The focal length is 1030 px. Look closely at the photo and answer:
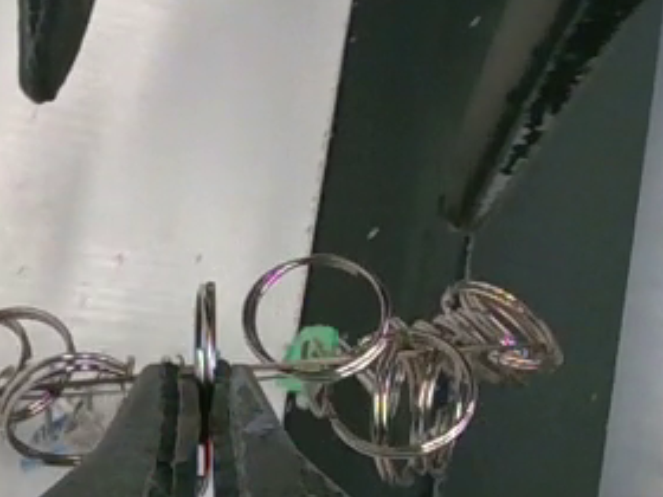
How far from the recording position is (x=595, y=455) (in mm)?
409

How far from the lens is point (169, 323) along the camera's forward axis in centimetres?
37.4

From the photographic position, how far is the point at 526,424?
1.325 ft

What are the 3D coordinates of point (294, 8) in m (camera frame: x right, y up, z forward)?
(-0.015, 0.092, 0.396)

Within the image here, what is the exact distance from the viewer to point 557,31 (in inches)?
5.37

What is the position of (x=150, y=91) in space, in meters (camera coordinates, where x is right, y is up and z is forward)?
(-0.068, 0.059, 0.380)

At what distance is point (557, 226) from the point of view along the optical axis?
1.359ft

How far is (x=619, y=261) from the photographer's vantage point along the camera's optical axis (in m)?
0.42

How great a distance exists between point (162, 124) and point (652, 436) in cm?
22.7

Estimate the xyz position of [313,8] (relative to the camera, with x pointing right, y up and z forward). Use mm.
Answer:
(-8, 92, 398)

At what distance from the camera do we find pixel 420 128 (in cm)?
40.5

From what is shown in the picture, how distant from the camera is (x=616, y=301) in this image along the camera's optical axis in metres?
0.42

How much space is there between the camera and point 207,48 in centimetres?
38.7

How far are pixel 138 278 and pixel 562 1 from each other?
26.2 cm

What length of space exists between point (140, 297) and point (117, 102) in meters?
0.07
